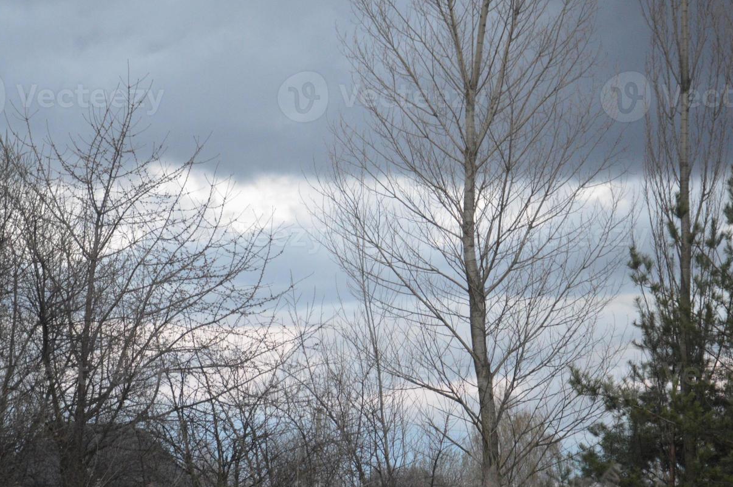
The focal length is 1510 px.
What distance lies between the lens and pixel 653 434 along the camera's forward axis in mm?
21099

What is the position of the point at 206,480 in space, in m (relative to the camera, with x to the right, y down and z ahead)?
(-1.71, 2.55, 16.13)

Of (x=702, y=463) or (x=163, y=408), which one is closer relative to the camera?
(x=163, y=408)

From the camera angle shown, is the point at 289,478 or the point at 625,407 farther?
the point at 625,407

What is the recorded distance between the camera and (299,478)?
16379mm

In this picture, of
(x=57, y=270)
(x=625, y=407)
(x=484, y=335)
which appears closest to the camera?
(x=484, y=335)

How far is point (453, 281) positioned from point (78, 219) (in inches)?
204

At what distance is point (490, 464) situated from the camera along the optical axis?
1449 centimetres

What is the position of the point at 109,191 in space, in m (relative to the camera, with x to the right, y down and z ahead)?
(-3.10, -0.63, 18.14)

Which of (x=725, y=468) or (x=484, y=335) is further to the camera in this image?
(x=725, y=468)

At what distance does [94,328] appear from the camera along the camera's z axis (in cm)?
1709

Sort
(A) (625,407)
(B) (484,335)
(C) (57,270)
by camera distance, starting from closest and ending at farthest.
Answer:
(B) (484,335) < (C) (57,270) < (A) (625,407)

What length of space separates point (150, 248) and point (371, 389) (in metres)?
3.32

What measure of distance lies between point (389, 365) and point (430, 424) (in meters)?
0.88

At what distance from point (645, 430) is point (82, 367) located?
8598mm

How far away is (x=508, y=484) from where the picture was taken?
581 inches

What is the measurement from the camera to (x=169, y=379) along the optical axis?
55.2ft

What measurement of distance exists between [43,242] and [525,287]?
6110 millimetres

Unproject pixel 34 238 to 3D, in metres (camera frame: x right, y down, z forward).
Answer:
(-3.94, -0.07, 17.86)

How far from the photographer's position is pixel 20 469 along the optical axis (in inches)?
643

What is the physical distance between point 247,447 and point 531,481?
9646 mm

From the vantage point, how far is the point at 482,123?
52.7ft

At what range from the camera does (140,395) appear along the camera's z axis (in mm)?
16830
